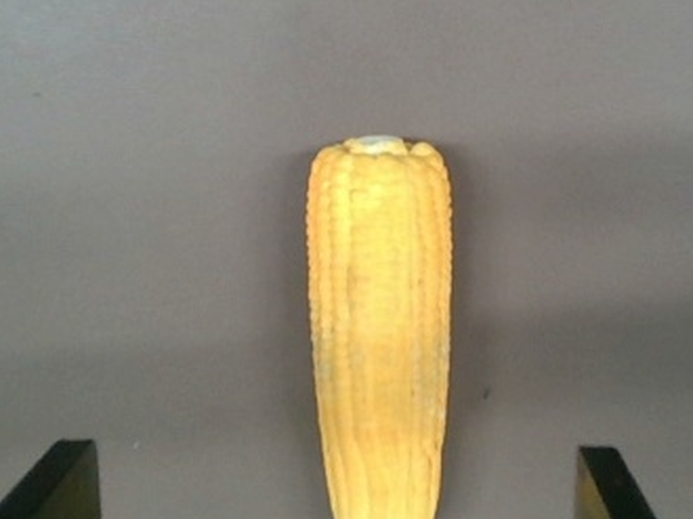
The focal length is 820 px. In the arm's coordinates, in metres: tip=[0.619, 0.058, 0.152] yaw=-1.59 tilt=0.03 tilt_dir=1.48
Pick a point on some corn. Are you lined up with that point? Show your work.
Corn: pixel (381, 240)
Spot straight below the gripper: (373, 308)
Gap right in the image: about 0.004 m
Gap up in the image: about 0.023 m
Image right, in the arm's axes = (cos(yaw), sin(yaw)) = (cos(-1.59), sin(-1.59)) = (-0.019, -1.000)
Image up, in the arm's axes = (-sin(yaw), cos(yaw)) = (1.000, -0.019)
Move = gap right * image right + gap up * image up = 0.004 * (-0.019, -1.000) + 0.023 * (1.000, -0.019) = (0.023, -0.004) m
Goal = tip + move = (0.619, 0.058) + (0.023, -0.004) = (0.642, 0.054) m
Distance to move = sqrt(0.023^2 + (-0.004)^2) = 0.023 m
Lined up (within 0.02 m)? 0.023 >= 0.02, so no
